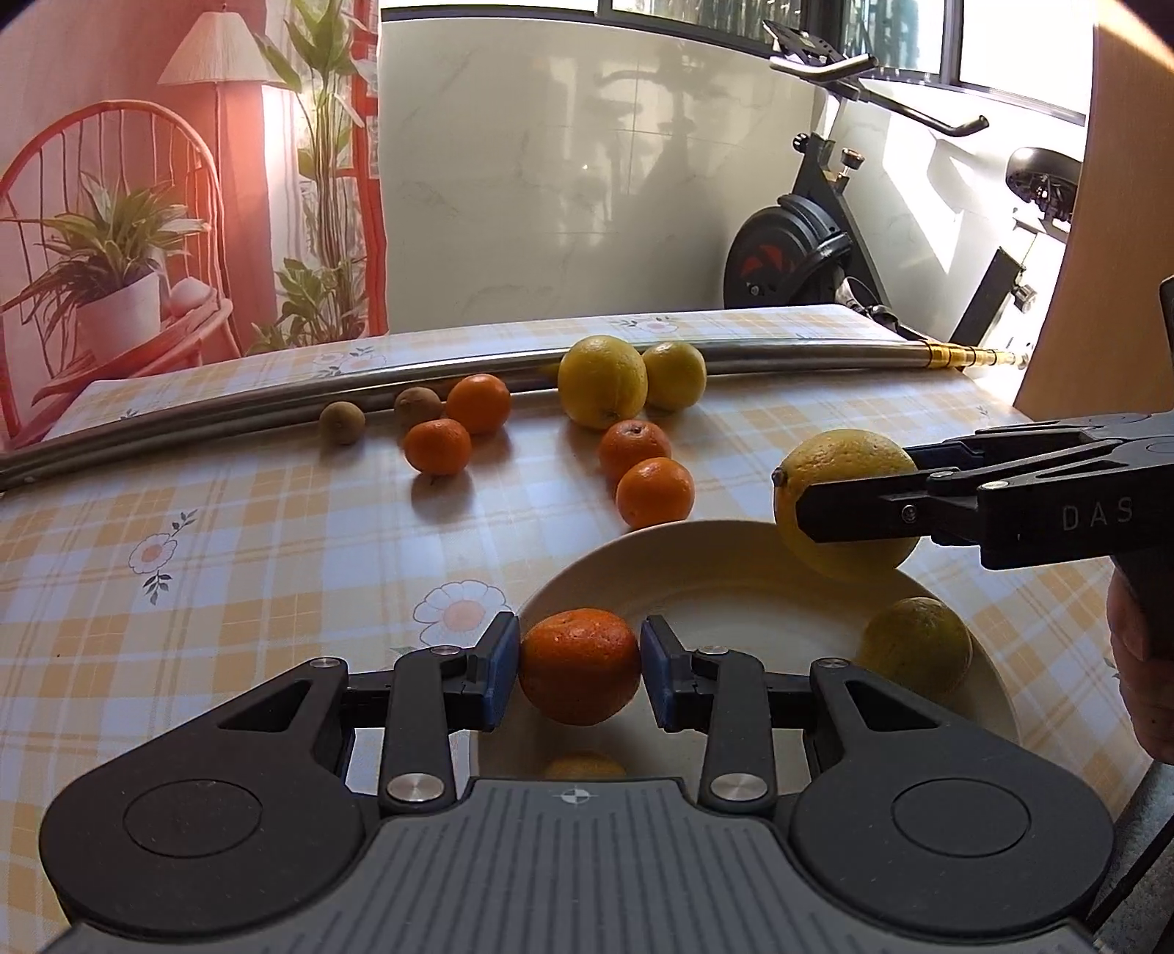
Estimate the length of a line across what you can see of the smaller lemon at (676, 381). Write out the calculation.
Actual span ≈ 4.4 cm
Edge pixels: (672, 341), (679, 409)
Span in the image = sqrt((679 - 672)^2 + (409 - 341)^2) = 68 px
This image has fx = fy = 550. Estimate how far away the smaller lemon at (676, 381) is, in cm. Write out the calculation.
Distance = focal length * actual span / span in the image = 550 * 4.4 / 68 = 35.6 cm
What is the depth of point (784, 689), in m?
0.092
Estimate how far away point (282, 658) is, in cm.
19.0
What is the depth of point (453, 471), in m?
0.280
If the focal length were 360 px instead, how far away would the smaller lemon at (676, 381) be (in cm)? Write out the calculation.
Distance = focal length * actual span / span in the image = 360 * 4.4 / 68 = 23.3 cm
